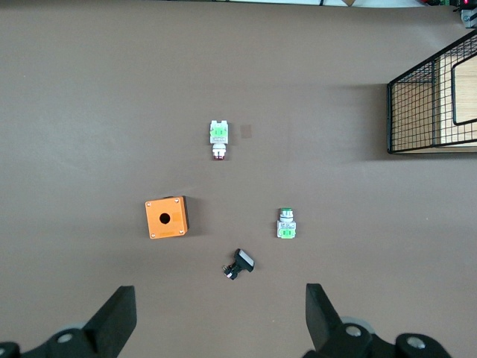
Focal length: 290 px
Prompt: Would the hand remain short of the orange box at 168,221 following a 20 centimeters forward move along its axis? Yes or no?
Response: Yes

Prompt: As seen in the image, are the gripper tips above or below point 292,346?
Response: In the image, the gripper tips are above point 292,346.

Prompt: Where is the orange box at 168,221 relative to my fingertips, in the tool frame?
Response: It's 13.9 centimeters left, 5.6 centimeters down and 42.3 centimeters forward in the gripper's frame.

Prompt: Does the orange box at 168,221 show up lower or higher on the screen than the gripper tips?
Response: In the camera image, the orange box at 168,221 appears higher than the gripper tips.

